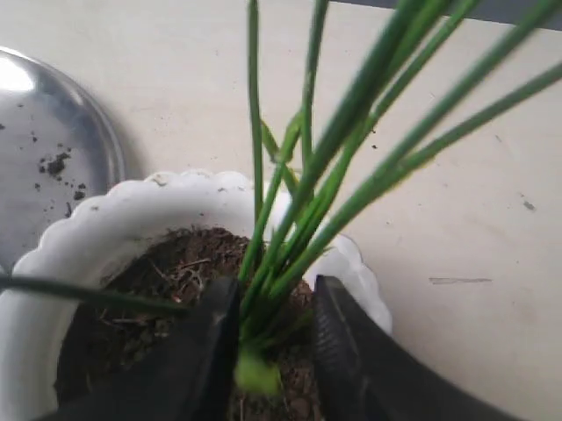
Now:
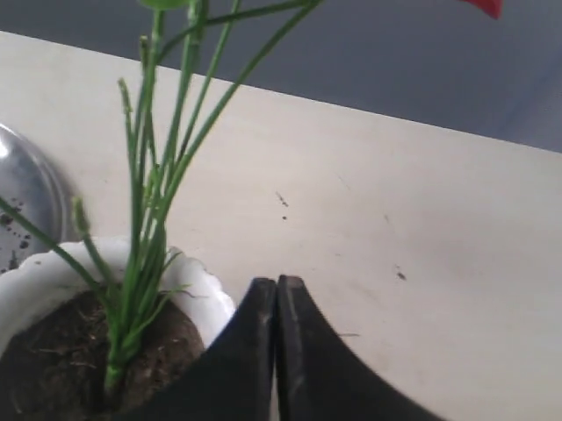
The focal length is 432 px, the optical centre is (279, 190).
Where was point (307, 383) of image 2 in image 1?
on the gripper
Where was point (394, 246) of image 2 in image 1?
[513, 170]
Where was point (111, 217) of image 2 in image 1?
[175, 159]
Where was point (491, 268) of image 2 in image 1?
out of view
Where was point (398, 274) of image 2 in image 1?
[524, 203]
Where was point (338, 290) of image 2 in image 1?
[454, 228]
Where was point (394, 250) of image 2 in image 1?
[514, 176]
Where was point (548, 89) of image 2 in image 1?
out of view
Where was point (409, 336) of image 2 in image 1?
[550, 277]
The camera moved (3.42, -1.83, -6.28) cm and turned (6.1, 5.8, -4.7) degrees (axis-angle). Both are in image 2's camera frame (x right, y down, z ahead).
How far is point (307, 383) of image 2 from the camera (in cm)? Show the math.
In image 1: it moves with the camera, so can't triangulate
Estimated depth ≈ 6.9 cm
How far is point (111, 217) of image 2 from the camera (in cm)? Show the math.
In image 1: (175, 159)
Lens distortion: small
With the camera's turn undone = (175, 159) rotated by (-6.1, -5.8, 4.7) degrees = (129, 194)
Disparity in y = 194 − 217 = -23 px
Pixels from centre = 194 − 190 = 4 px
Depth = (focal length × move down − pixels from centre × move ahead) / disparity = (432 × (-1.83) − 4 × (-6.28)) / (-23) = (-790.56 − (-25.12)) / (-23) = -765.44 / (-23) = 33.3 cm
